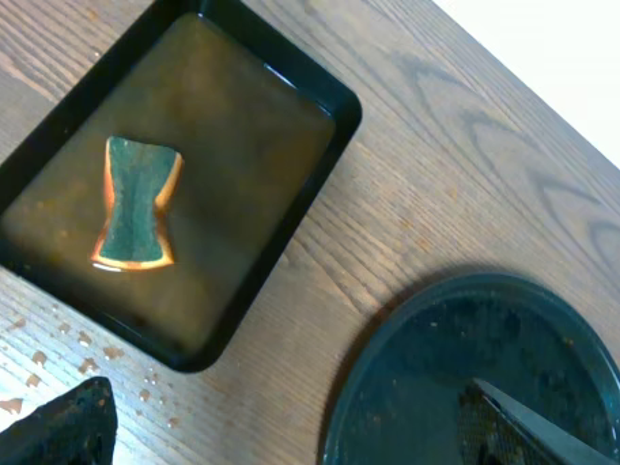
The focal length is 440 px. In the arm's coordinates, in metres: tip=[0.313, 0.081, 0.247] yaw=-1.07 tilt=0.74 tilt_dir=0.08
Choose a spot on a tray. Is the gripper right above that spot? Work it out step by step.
Tray: pixel (203, 86)
Where the gripper would land: (163, 355)
Gap right in the picture ~ 0.018 m
Gap up in the picture ~ 0.223 m
Picture right, in the arm's axes = (cos(yaw), sin(yaw)) = (cos(-1.07), sin(-1.07)) = (0.480, -0.877)
Picture up, in the arm's axes = (-sin(yaw), cos(yaw)) = (0.877, 0.480)
Move = gap right * picture right + gap up * picture up = 0.018 * (0.480, -0.877) + 0.223 * (0.877, 0.480) = (0.204, 0.091) m
Goal = tip + move = (0.313, 0.081) + (0.204, 0.091) = (0.517, 0.172) m
Length of the move = sqrt(0.204**2 + 0.091**2) = 0.223 m
Lined up (within 0.02 m)? 0.223 >= 0.02, so no
